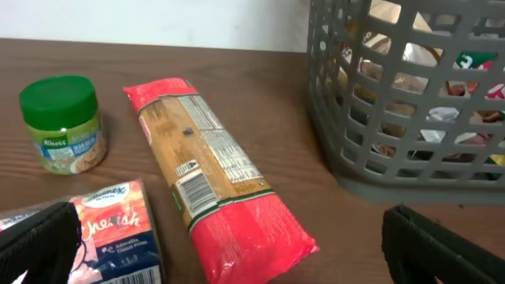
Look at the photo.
Prompt: Which way should the gripper drift, left or right, to bump into the jar?
Response: left

Prompt: Which direction, as seen by the camera, would carry the jar toward the red pasta packet at (252, 241) rather than away from it: right or left?
Response: right

Prompt: Pushing the long multicoloured tissue pack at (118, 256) rightward: does that bring it nearer the image centre?
Response: yes

Prompt: Suppose someone mistakenly exchanged the positions of the red pasta packet at (252, 241) and the long multicoloured tissue pack. Would the red pasta packet at (252, 241) end up on the left or right of the long multicoloured tissue pack from this camera's view?
Response: left

